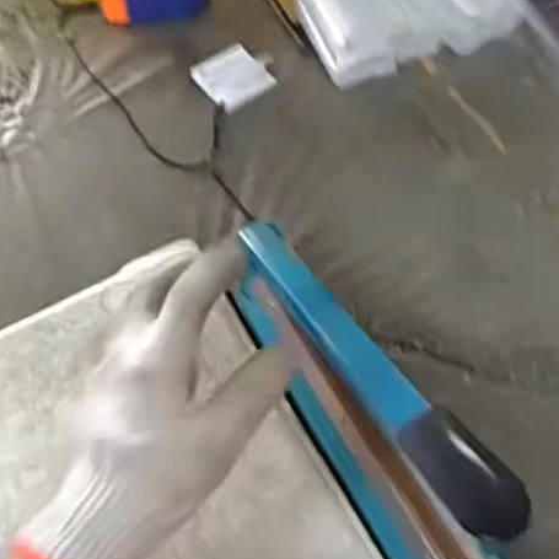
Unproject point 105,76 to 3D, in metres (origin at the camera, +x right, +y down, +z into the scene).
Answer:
(-0.219, -0.254, 0.942)

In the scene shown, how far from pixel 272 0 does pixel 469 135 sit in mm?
329

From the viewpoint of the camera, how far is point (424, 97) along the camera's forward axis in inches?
35.69

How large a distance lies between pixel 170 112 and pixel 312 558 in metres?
0.529

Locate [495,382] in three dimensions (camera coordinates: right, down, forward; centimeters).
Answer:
(20.0, 9.4, 73.4)

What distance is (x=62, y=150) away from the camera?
0.893 metres

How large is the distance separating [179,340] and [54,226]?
52.6cm

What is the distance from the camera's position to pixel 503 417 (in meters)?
0.718

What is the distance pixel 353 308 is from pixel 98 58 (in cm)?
47.2

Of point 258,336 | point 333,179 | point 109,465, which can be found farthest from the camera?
point 333,179

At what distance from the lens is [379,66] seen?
3.007 feet

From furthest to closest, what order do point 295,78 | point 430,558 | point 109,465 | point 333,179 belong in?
point 295,78
point 333,179
point 430,558
point 109,465

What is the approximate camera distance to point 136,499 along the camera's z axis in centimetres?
35.3

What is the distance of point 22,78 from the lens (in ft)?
3.130

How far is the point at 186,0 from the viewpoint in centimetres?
96.6

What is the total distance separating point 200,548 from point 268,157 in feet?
1.385

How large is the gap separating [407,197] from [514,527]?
1.398 ft

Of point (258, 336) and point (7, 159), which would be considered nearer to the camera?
point (258, 336)

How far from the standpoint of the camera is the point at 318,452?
65.3 centimetres

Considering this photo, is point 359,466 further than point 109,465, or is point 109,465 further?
point 359,466

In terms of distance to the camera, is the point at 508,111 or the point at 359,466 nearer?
the point at 359,466

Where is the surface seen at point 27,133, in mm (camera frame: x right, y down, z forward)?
(-303, -176, 910)

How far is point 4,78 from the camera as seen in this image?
956mm
